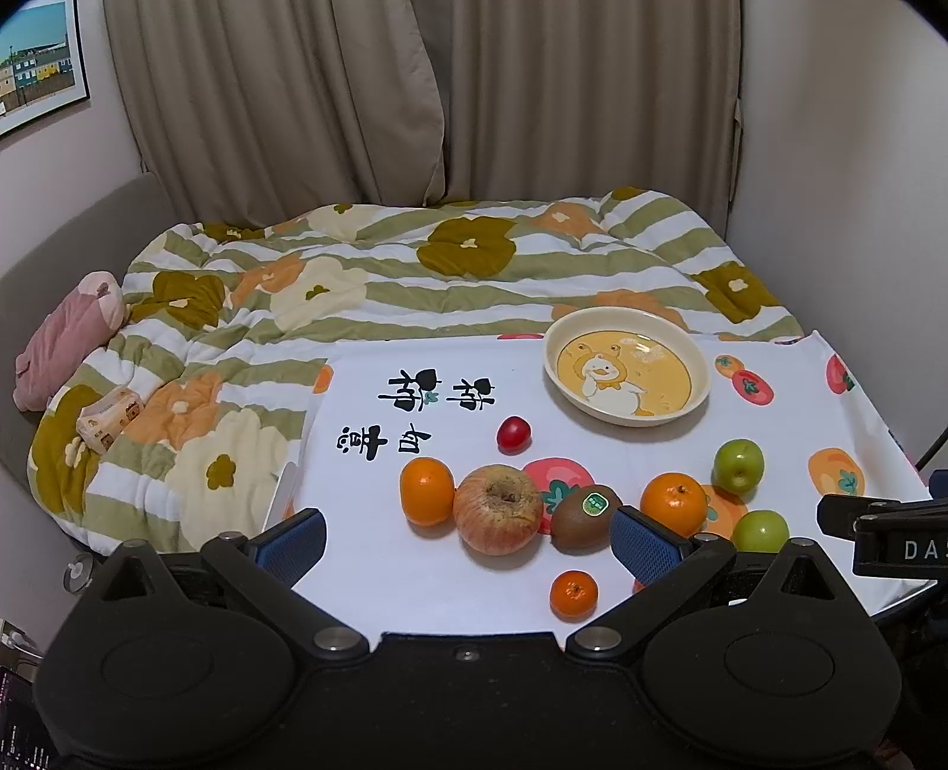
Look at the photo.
If a card slides sideways across the lens and the orange at pixel (426,485) is still visible after the kiwi at pixel (580,519) is hidden, which side did the card come from, right or left?
right
If a plate must go to the left of both the orange at pixel (426,485) and the kiwi at pixel (580,519) in the image, which one must it go beside, the kiwi at pixel (580,519) or the orange at pixel (426,485)?
the orange
